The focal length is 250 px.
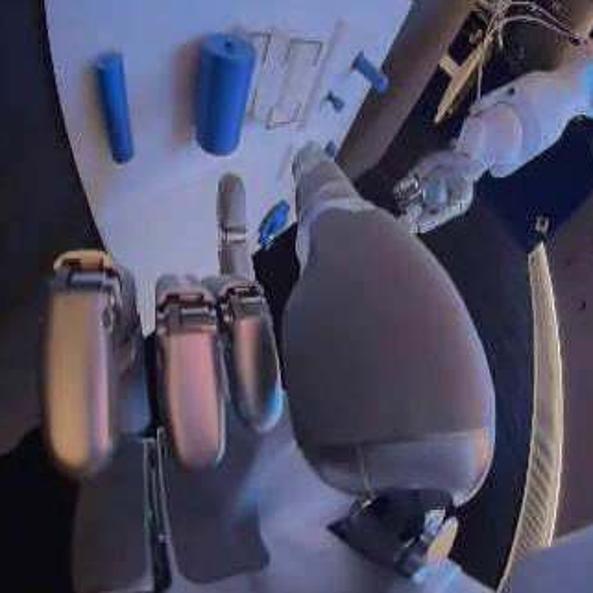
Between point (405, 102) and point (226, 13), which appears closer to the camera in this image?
point (226, 13)

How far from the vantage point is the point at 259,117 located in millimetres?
178

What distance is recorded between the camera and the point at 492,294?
1.410 m

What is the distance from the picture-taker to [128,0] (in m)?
0.064

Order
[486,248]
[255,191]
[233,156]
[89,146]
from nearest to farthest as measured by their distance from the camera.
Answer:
[89,146] → [233,156] → [255,191] → [486,248]

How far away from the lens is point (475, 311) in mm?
1258

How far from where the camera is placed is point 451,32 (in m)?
0.406

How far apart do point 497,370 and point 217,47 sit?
1741 mm

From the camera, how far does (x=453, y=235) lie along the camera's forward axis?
1.385m

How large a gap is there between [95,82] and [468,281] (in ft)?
5.496

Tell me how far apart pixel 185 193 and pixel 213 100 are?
0.092 meters

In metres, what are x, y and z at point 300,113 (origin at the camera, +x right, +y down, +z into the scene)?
(0.005, -0.158, 0.240)

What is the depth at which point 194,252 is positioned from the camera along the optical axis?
0.278 m

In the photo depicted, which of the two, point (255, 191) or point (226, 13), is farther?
point (255, 191)

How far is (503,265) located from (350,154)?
1.939 metres

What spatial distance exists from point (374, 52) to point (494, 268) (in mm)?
1875

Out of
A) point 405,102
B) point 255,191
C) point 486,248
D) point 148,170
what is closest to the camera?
point 148,170

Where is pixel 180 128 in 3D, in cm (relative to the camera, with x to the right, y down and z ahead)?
(-8.2, -9.3, 14.6)

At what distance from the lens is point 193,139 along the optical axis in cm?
16.2

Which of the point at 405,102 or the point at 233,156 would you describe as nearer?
the point at 233,156

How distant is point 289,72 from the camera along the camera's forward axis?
16.2cm

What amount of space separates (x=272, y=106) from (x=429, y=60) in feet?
1.770

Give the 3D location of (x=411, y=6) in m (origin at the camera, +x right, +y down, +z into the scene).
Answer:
(0.166, -0.311, 0.225)
